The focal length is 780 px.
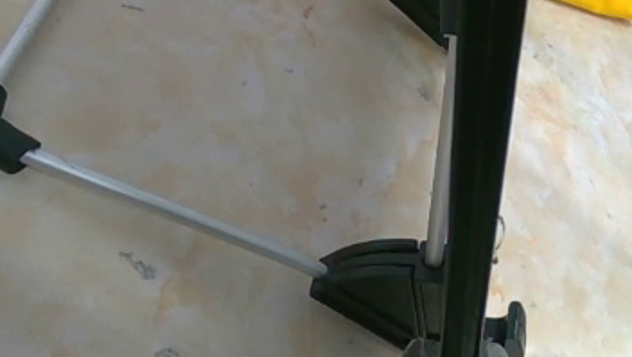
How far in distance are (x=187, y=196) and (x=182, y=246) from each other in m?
0.017

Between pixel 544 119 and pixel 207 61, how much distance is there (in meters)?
0.176

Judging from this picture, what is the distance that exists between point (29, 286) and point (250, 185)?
7.4 cm

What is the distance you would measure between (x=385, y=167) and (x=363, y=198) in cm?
2.0

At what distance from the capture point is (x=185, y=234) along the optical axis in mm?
224

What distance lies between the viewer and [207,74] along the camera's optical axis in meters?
0.261

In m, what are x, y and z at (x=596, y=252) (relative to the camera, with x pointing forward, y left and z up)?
(0.331, -0.125, -0.032)

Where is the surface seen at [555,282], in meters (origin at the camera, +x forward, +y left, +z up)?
(0.302, -0.097, -0.042)

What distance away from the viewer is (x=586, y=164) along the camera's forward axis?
36.6cm

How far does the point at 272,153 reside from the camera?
0.845 feet

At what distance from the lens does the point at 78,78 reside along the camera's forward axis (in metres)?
0.234

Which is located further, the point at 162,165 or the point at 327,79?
the point at 327,79

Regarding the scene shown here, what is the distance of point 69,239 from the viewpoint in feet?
0.672

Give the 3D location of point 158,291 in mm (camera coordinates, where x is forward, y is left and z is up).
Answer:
(209, 40, -30)

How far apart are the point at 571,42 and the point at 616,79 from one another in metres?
0.037

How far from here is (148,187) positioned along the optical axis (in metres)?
0.226

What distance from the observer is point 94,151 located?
0.223 meters

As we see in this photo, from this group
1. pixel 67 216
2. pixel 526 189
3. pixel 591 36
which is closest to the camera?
pixel 67 216

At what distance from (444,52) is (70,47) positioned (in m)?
0.165

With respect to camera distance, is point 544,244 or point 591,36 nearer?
point 544,244

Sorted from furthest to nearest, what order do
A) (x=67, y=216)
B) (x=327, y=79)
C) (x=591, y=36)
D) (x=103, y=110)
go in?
(x=591, y=36) → (x=327, y=79) → (x=103, y=110) → (x=67, y=216)

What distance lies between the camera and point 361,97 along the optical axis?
297 millimetres
